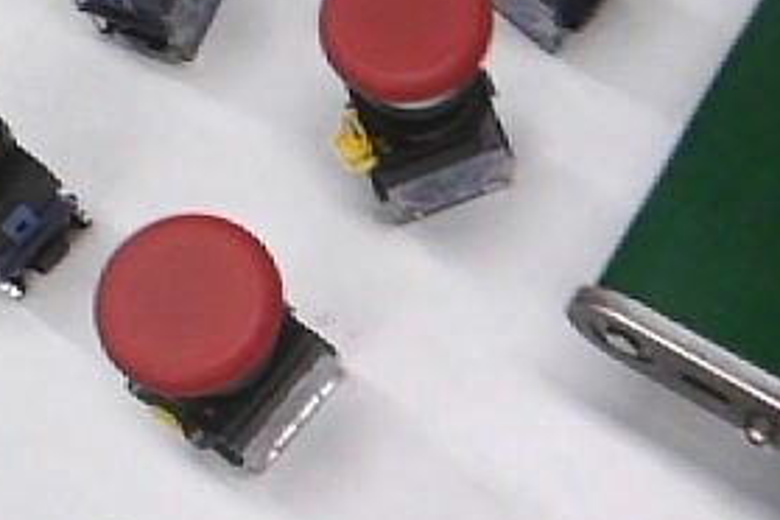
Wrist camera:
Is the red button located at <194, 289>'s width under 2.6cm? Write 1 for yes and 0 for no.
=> 0
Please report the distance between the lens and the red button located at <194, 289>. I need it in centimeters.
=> 27.9cm
